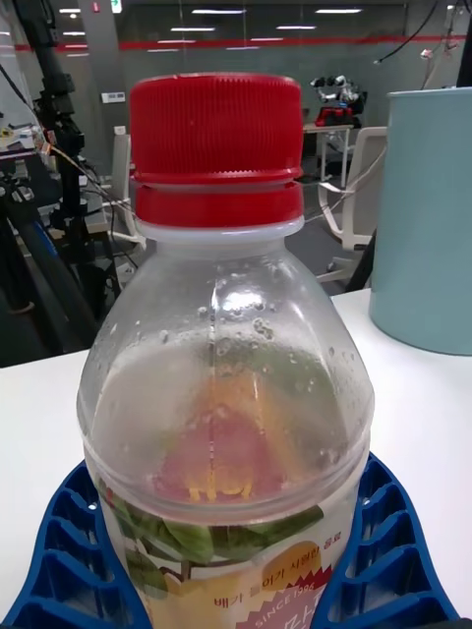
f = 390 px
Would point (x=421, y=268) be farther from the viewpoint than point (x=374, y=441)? yes
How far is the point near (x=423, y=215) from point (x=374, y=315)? around 12.9 centimetres
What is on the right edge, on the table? It is a smooth, muted teal container with a cylindrical shape.
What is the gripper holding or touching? A clear plastic drink bottle with a red cap sits between the gripper's blue fingers.
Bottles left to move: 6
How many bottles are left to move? There are 6 bottles left to move.
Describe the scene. A clear plastic bottle with a red cap and a printed label is close to the camera, between two blue ribbed gripper fingers. A white table and a teal container are behind it. Farther back is a room with office chairs, black equipment on stands and a glass wall with a red stripe.
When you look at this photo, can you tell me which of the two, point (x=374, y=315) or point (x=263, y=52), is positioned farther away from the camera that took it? point (x=263, y=52)
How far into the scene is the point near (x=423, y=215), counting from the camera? around 32.4 centimetres
